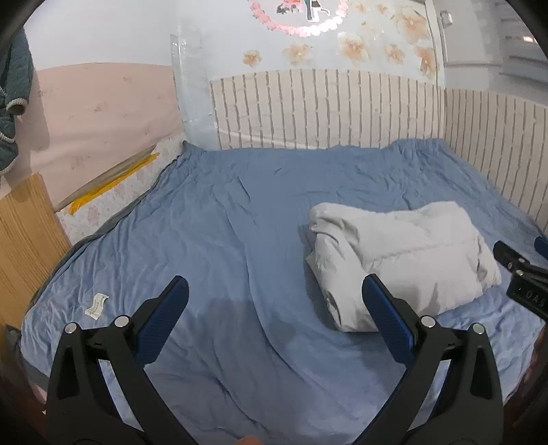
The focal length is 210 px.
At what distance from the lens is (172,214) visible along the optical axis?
77.9 centimetres

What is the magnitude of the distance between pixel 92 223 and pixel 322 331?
98.6cm

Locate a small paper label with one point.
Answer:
(96,304)

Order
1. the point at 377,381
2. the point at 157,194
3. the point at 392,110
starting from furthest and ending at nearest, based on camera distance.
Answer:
the point at 392,110
the point at 157,194
the point at 377,381

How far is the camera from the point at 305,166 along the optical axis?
110.2cm

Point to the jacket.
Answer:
(404,267)

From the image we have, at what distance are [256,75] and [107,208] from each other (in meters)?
1.252

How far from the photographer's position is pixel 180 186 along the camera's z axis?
1013 millimetres

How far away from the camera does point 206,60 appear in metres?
1.151

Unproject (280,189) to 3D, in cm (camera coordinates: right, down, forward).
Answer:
(2.7, -14.5, 90.1)

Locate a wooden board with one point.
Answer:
(24,239)

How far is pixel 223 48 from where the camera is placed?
42.95 inches

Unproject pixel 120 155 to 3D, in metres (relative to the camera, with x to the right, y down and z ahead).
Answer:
(-0.769, -0.336, 0.817)

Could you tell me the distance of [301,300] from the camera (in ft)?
1.450

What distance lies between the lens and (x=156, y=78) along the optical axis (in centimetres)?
95.6

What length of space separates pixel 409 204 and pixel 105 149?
54.10 inches

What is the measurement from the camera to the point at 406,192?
83.9 cm

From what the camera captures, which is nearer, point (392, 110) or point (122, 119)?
point (122, 119)

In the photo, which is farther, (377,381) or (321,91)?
(321,91)

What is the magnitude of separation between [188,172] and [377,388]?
51.01 inches
